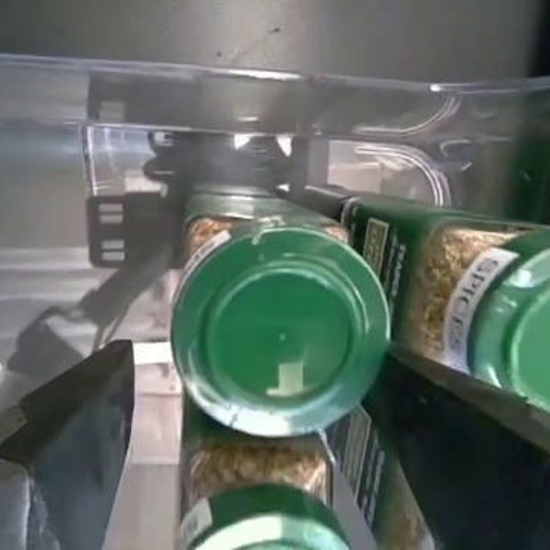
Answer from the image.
* **alignment offset from the tool axis to the green lid @ (281,307) (m; positive means left and up):** -0.003, +0.018
